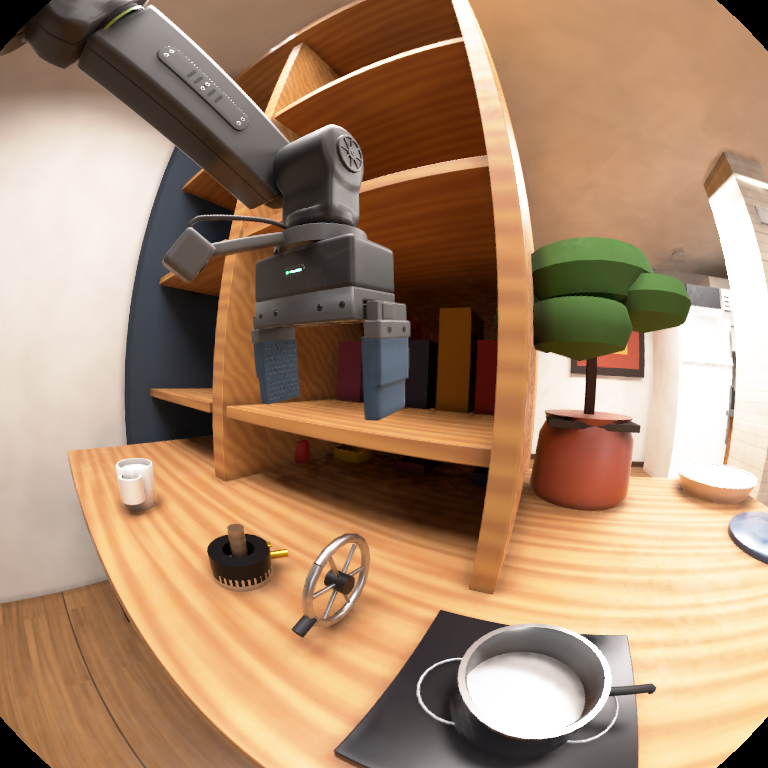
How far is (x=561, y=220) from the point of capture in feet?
8.430

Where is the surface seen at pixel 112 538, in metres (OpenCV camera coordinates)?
(-0.503, 0.286, 0.355)

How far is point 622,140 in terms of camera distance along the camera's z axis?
119.0 cm

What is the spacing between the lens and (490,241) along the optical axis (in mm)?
717

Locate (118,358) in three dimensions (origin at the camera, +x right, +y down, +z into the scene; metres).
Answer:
(-1.231, -0.118, 1.042)

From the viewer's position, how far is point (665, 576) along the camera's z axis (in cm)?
29.2

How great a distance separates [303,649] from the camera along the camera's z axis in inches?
9.94

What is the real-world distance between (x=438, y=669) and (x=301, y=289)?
378 millimetres

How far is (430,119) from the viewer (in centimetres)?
74.7

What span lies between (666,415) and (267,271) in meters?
4.121

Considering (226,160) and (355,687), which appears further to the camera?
(355,687)

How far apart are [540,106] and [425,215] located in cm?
173.4

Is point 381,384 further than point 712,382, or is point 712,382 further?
point 712,382

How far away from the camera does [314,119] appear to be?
0.752 meters

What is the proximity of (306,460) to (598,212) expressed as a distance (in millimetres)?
3362

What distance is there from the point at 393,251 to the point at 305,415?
53.5 centimetres

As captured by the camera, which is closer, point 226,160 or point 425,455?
point 226,160

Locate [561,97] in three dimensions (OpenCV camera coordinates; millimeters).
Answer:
(1084, -1749, 1047)

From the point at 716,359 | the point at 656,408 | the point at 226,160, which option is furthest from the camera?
the point at 656,408

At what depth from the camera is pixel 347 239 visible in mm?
167

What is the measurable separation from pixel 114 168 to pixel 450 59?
153.2cm

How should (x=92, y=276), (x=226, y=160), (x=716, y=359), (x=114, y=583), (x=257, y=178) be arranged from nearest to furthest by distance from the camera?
(x=226, y=160) < (x=257, y=178) < (x=114, y=583) < (x=92, y=276) < (x=716, y=359)

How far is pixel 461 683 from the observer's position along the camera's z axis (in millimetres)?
159
